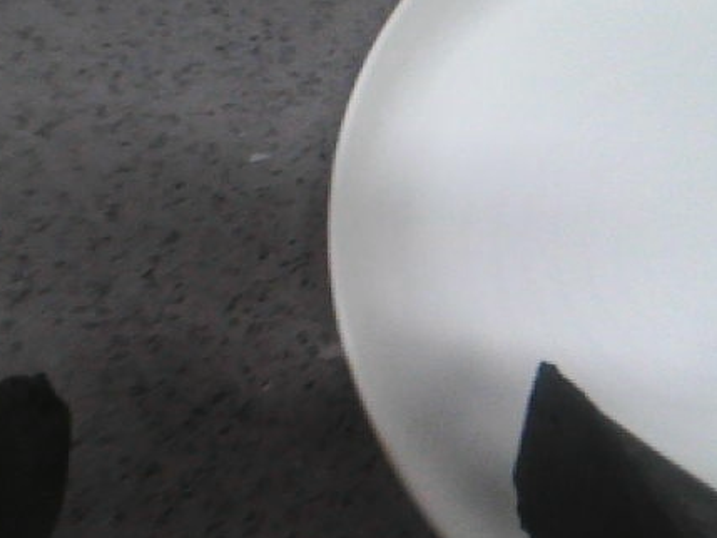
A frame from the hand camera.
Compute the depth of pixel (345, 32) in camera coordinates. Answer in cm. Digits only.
20.8
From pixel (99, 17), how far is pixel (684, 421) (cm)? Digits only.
17.1
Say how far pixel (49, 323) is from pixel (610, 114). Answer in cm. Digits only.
14.5
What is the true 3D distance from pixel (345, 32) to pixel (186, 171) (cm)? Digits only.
5.4
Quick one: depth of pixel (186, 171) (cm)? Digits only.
19.6
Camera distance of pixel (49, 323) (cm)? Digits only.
18.4
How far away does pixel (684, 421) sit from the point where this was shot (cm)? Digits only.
19.3
